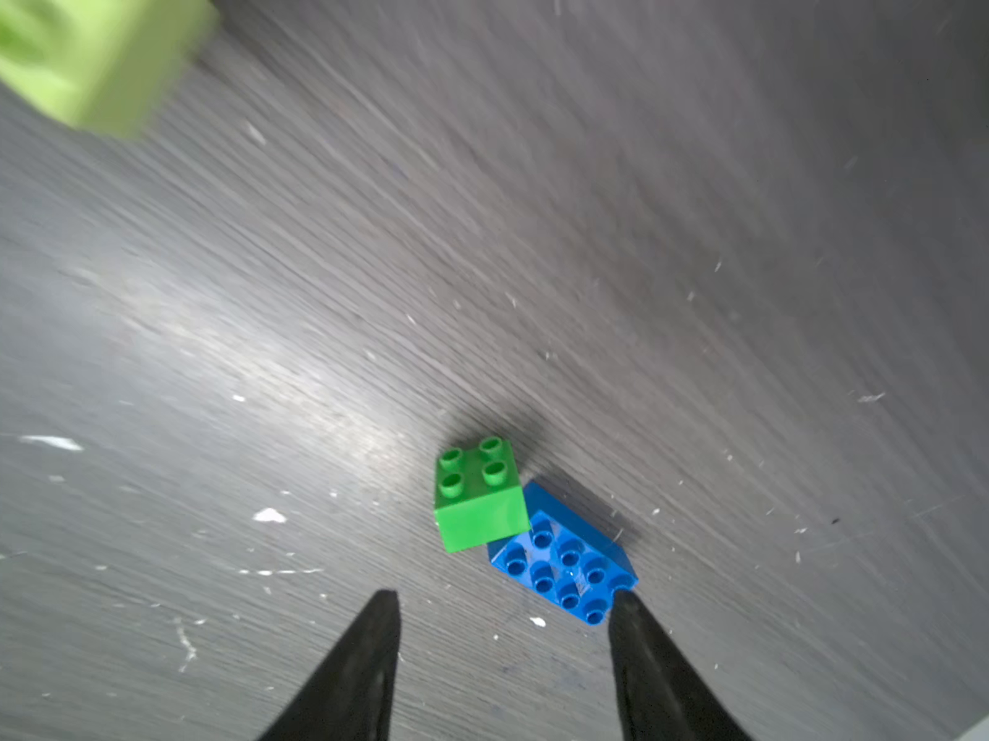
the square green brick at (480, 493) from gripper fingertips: 5.2 cm
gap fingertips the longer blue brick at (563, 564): 8.1 cm
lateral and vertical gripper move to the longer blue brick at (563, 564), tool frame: 1.7 cm to the right / 5.4 cm down
